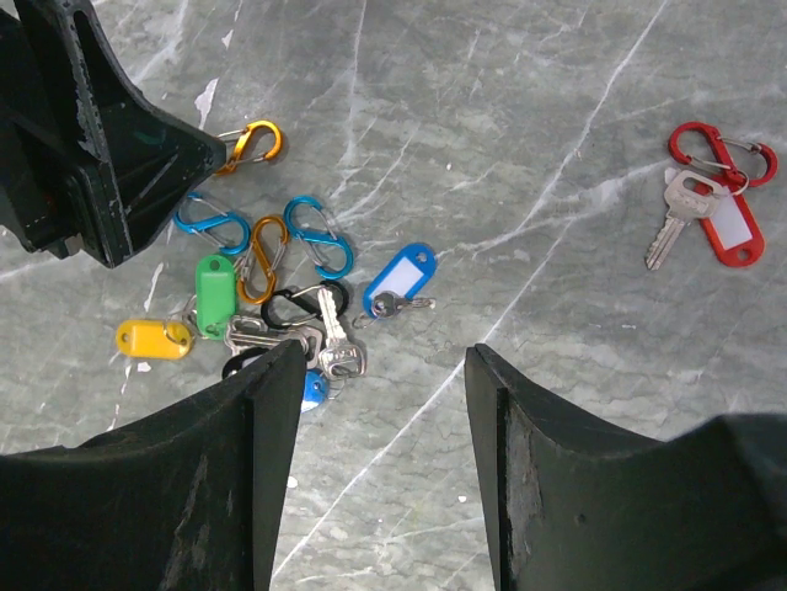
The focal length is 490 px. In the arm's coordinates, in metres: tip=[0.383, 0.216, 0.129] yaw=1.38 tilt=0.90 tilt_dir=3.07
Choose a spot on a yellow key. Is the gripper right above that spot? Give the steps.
Yellow key: at (151, 339)
Going straight down, the gripper lands at: (430, 325)
Offset right in the image ≈ -0.165 m
Offset up in the image ≈ -0.010 m
Image right, in the arm's axes = (cos(yaw), sin(yaw)) = (cos(1.38), sin(1.38)) = (0.190, 0.982)
Image up, in the arm's axes = (-sin(yaw), cos(yaw)) = (-0.982, 0.190)
Move = offset right · image right + offset up · image up = -0.165 · (0.190, 0.982) + (-0.010) · (-0.982, 0.190) = (-0.022, -0.164) m
New position = tip + move = (0.383, 0.216) + (-0.022, -0.164) = (0.361, 0.052) m
Length of the move = √((-0.022)² + (-0.164)²) = 0.165 m
Lined up (within 0.02 m)? 0.165 ≥ 0.02, so no
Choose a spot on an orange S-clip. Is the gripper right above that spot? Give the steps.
Orange S-clip: at (268, 267)
Going straight down, the gripper lands at: (430, 325)
Offset right in the image ≈ -0.090 m
Offset up in the image ≈ 0.032 m
Image right, in the arm's axes = (cos(yaw), sin(yaw)) = (cos(1.38), sin(1.38)) = (0.190, 0.982)
Image up, in the arm's axes = (-sin(yaw), cos(yaw)) = (-0.982, 0.190)
Move = offset right · image right + offset up · image up = -0.090 · (0.190, 0.982) + 0.032 · (-0.982, 0.190) = (-0.049, -0.082) m
New position = tip + move = (0.383, 0.216) + (-0.049, -0.082) = (0.334, 0.134) m
Length of the move = √((-0.049)² + (-0.082)²) = 0.096 m
Lined up (within 0.02 m)? 0.096 ≥ 0.02, so no
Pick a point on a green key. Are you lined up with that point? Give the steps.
Green key: at (214, 276)
Going straight down, the gripper lands at: (430, 325)
Offset right in the image ≈ -0.123 m
Offset up in the image ≈ 0.027 m
Image right, in the arm's axes = (cos(yaw), sin(yaw)) = (cos(1.38), sin(1.38)) = (0.190, 0.982)
Image up, in the arm's axes = (-sin(yaw), cos(yaw)) = (-0.982, 0.190)
Move = offset right · image right + offset up · image up = -0.123 · (0.190, 0.982) + 0.027 · (-0.982, 0.190) = (-0.050, -0.116) m
New position = tip + move = (0.383, 0.216) + (-0.050, -0.116) = (0.333, 0.100) m
Length of the move = √((-0.050)² + (-0.116)²) = 0.126 m
Lined up (within 0.02 m)? 0.126 ≥ 0.02, so no
